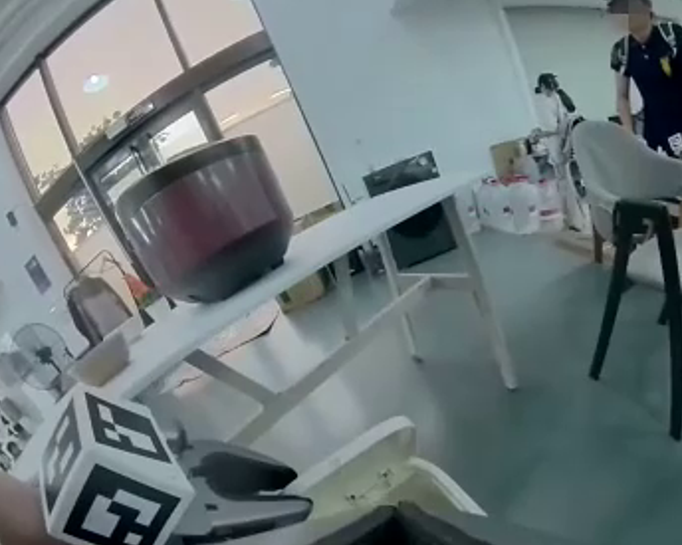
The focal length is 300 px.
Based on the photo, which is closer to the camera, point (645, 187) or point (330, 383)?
point (645, 187)

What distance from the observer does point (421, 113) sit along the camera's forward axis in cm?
307.4

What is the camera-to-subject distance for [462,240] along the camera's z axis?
82.7 centimetres

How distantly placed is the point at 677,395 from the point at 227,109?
4.145m

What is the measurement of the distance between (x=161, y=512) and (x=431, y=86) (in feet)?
12.165

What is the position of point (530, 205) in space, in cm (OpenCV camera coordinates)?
(162.1, -67.6, 237.6)

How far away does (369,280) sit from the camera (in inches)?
110.27

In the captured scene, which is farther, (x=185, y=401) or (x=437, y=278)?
(x=185, y=401)

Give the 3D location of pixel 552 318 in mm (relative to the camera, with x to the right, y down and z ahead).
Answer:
(954, 166, 1149)

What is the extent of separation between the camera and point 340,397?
1.349 metres

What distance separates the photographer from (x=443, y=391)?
105.8 centimetres

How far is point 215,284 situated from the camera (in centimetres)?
45.4

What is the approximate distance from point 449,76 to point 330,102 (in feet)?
4.129

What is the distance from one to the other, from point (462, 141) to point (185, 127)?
3.021m

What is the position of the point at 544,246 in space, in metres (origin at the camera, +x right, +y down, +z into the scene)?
(1.437, -0.256, 1.899)

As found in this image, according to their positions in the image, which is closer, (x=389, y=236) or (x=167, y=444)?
(x=167, y=444)

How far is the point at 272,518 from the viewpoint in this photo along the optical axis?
18.8 cm

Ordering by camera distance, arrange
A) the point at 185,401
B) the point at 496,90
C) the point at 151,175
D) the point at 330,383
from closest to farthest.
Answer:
the point at 151,175, the point at 330,383, the point at 185,401, the point at 496,90

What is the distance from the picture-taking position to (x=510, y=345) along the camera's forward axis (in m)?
1.113

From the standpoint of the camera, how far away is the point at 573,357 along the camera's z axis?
2.861 feet

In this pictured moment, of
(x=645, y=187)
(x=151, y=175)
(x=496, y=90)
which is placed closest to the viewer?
(x=151, y=175)

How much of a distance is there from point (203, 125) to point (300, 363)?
9.652ft

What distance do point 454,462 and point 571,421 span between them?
39.6 cm
